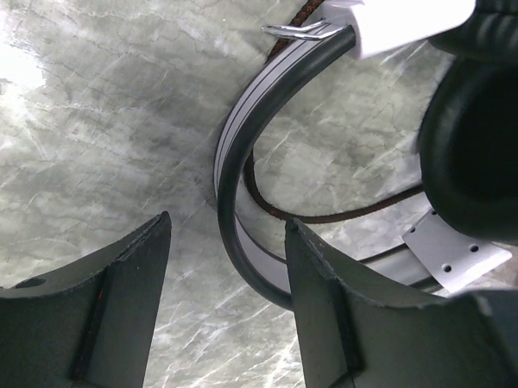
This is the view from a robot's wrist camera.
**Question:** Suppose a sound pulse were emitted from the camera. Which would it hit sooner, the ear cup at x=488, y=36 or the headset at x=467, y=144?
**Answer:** the ear cup

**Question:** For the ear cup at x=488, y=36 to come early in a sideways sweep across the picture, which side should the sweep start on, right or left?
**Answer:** right

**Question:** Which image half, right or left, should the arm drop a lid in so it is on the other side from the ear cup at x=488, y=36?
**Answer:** left

